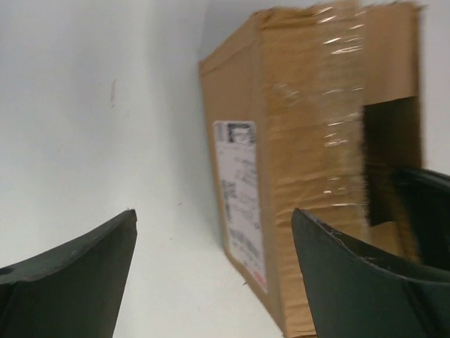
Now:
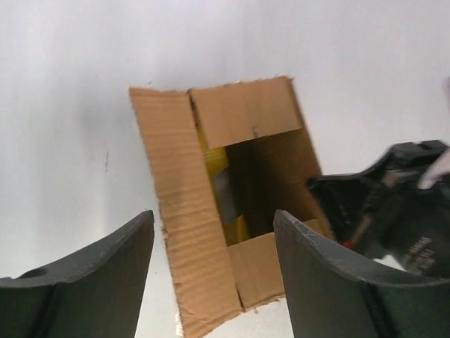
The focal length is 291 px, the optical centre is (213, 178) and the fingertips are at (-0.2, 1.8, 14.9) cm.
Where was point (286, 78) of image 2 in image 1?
[413, 7]
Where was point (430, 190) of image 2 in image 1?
out of view
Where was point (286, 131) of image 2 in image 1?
[393, 99]
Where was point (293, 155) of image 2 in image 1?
[390, 135]
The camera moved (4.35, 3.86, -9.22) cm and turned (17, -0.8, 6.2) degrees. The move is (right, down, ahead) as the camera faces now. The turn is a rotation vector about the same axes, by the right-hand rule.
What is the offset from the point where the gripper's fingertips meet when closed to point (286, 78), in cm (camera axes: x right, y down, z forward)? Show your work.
Same point in image 1: (413, 7)
Lens distortion: small
Corrected for the turn = (413, 7) rotated by (-17, 0.8, -6.2) degrees = (381, 90)
Disparity in x = 381 - 286 = 95 px
Pixels from centre = 381 - 213 = 168 px
Depth = (focal length * move right - pixels from centre * move ahead) / disparity = (291 * 4.35 - 168 * (-9.22)) / 95 = (1265.85 - (-1548.96)) / 95 = 2814.81 / 95 = 29.6 cm
Right of the camera ≈ 7.6 cm
Down from the camera ≈ -10.3 cm
From the fingertips = (right, down, depth) - fingertips = (7.6, -10.3, 29.6) - (-0.2, 1.8, 14.9) = (7.8, -12.1, 14.7) cm
Between the fingers? no
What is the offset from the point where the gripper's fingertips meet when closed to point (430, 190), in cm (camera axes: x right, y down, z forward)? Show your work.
Same point in image 1: out of view, so can't triangulate
Estimated depth ≈ 16.5 cm
Right of the camera ≈ 12.6 cm
Down from the camera ≈ 0.6 cm
From the fingertips = (right, down, depth) - fingertips = (12.6, 0.6, 16.5) - (-0.2, 1.8, 14.9) = (12.8, -1.2, 1.6) cm
Between the fingers? no
